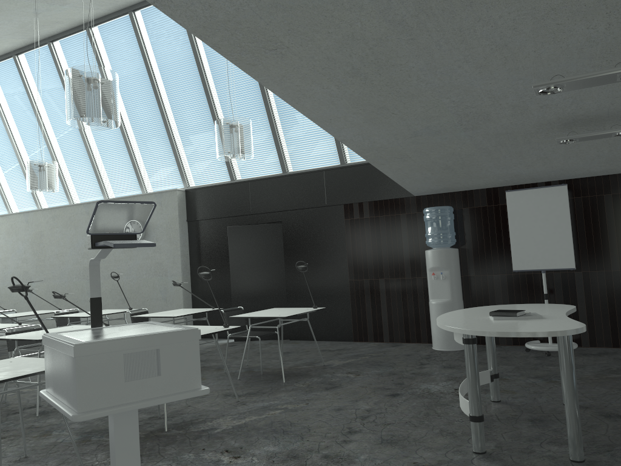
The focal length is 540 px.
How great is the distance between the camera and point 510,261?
21.9 feet

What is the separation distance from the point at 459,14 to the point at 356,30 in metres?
0.63

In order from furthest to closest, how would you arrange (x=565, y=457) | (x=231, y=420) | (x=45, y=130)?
(x=45, y=130) → (x=231, y=420) → (x=565, y=457)

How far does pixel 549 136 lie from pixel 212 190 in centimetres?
549

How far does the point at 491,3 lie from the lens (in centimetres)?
311

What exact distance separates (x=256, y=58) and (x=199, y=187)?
5534mm

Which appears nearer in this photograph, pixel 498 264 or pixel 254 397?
pixel 254 397

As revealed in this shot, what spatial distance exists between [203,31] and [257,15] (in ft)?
1.33

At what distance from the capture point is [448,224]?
6678 mm

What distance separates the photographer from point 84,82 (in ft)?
12.1

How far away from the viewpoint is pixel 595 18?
3.23 metres

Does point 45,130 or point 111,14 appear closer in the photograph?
point 111,14

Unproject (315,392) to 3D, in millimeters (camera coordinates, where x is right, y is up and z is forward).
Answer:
(47, -1449, 4875)

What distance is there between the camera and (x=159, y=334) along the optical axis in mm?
2215

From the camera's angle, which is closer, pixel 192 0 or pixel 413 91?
pixel 192 0

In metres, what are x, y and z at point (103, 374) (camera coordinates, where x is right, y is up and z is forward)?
(-0.80, -0.54, 2.07)

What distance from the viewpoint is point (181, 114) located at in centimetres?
881

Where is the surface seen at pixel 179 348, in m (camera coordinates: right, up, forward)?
(-0.55, -0.49, 2.26)

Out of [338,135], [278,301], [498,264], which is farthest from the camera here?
[278,301]

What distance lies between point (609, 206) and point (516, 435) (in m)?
3.80

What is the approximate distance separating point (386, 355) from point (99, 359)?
4.89m

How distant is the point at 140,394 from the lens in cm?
216

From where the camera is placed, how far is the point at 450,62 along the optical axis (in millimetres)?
3766
